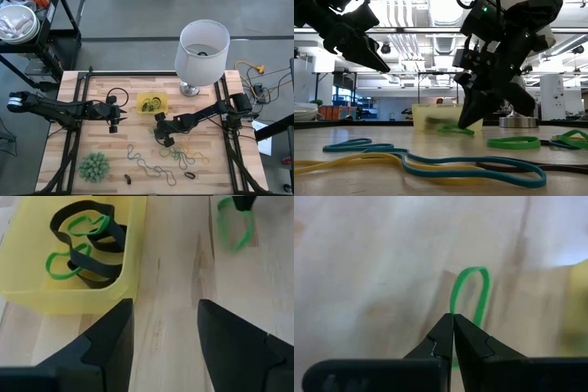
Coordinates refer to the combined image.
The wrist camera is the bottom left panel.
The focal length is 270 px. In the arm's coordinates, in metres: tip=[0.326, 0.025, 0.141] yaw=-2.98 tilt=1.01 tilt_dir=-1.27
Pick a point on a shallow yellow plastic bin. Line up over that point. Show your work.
Shallow yellow plastic bin: at (122, 209)
Going straight down, the gripper lands at: (191, 388)
Offset right in the picture ≈ -0.061 m
Offset up in the picture ≈ 0.202 m
Picture right, in the arm's axes = (cos(yaw), sin(yaw)) = (cos(-2.98), sin(-2.98)) = (-0.987, -0.161)
Picture up, in the arm's axes = (-sin(yaw), cos(yaw)) = (0.161, -0.987)
Move = offset right · picture right + offset up · picture up = -0.061 · (-0.987, -0.161) + 0.202 · (0.161, -0.987) = (0.093, -0.190) m
Target = tip + move = (0.326, 0.025) + (0.093, -0.190) = (0.419, -0.165) m
Distance to move = √(0.093² + (-0.190)²) = 0.212 m
Lined up to begin with (within 0.02 m)? 0.212 ≥ 0.02, so no
